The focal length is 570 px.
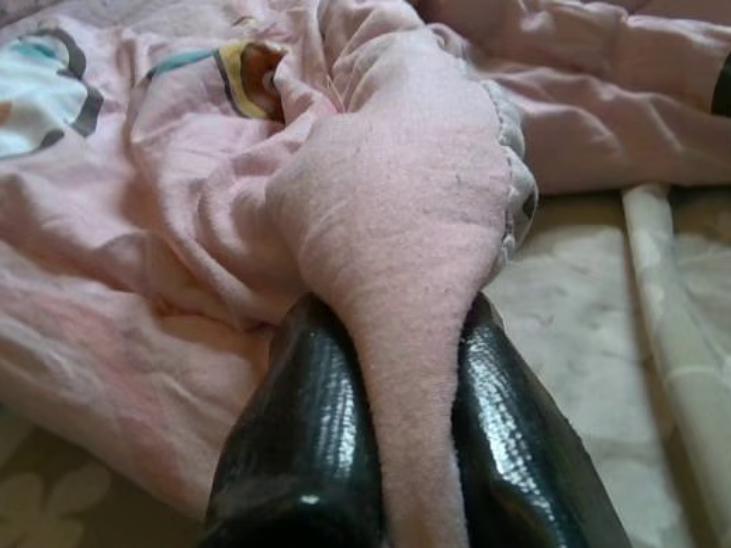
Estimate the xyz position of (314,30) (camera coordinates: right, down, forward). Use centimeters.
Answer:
(-2.5, -11.6, 26.7)

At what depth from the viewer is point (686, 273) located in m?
0.251

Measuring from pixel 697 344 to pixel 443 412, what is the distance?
0.194m

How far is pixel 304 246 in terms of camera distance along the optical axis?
0.257 ft

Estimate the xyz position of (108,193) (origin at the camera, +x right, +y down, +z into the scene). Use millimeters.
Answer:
(-111, -35, 242)

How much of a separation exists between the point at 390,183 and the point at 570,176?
23.0 centimetres

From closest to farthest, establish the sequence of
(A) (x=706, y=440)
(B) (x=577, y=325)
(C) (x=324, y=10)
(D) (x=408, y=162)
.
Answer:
(D) (x=408, y=162) → (A) (x=706, y=440) → (B) (x=577, y=325) → (C) (x=324, y=10)

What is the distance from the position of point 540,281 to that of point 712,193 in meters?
0.112

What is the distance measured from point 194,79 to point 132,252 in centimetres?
11.7

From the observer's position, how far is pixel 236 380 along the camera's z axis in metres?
0.136

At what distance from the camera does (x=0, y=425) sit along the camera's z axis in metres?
0.231

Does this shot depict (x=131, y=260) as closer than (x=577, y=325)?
Yes

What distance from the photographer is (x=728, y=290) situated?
0.243 meters

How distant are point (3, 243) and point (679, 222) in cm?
29.9

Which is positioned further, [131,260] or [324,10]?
[324,10]

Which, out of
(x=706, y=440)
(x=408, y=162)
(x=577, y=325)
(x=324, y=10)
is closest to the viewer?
(x=408, y=162)

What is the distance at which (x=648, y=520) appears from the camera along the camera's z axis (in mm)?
167

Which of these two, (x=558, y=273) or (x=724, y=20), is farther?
(x=724, y=20)

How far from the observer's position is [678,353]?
207mm

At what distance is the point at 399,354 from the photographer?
0.061 metres

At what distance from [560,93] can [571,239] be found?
0.253ft

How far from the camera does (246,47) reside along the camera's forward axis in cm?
28.6

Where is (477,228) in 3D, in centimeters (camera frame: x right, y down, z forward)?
(1.5, -0.6, 7.4)
